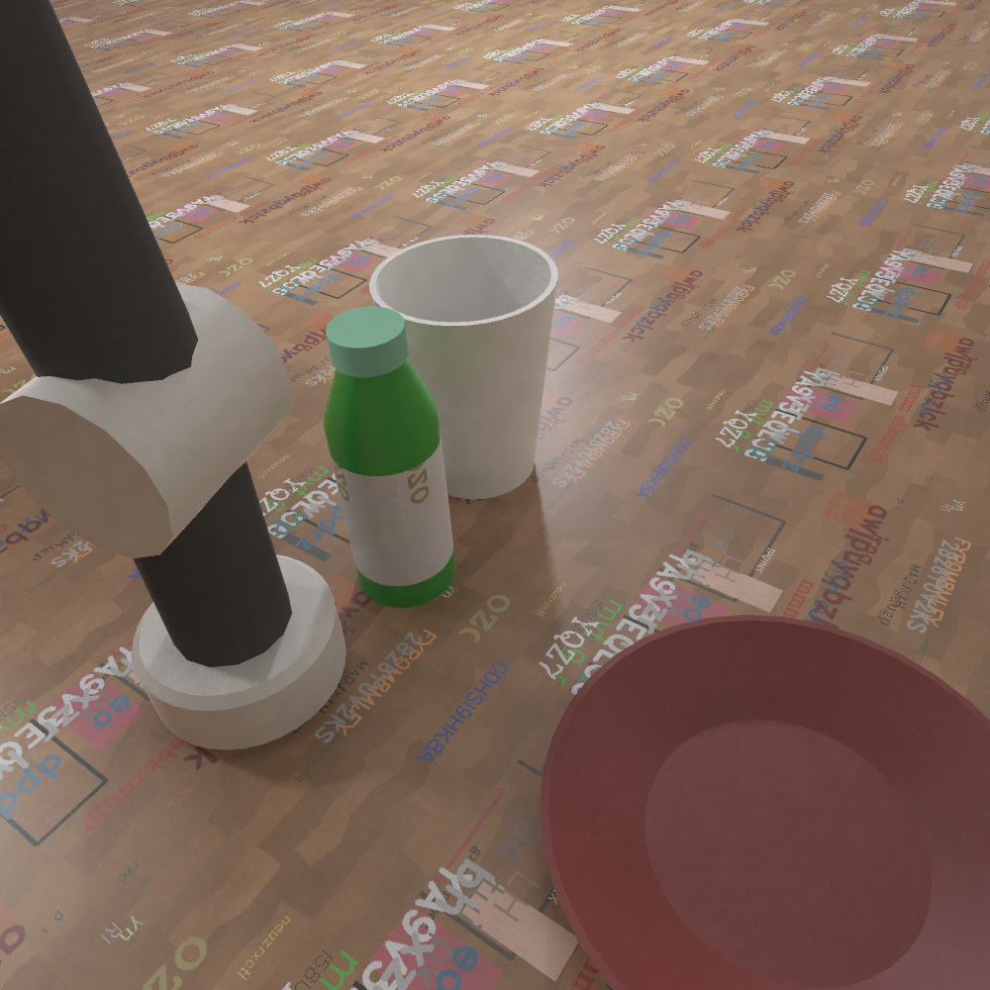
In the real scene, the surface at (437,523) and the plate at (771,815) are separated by 175 millimeters, point to point.
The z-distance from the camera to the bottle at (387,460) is 339 millimeters.
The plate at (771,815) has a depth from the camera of 311 millimeters.
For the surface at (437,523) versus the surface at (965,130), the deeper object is the surface at (965,130).
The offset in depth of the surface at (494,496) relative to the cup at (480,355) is 72 millimeters.
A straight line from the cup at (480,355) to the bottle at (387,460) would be 72 millimeters long.
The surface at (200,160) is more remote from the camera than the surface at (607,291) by 229 millimeters.
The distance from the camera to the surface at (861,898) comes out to 287 millimeters.
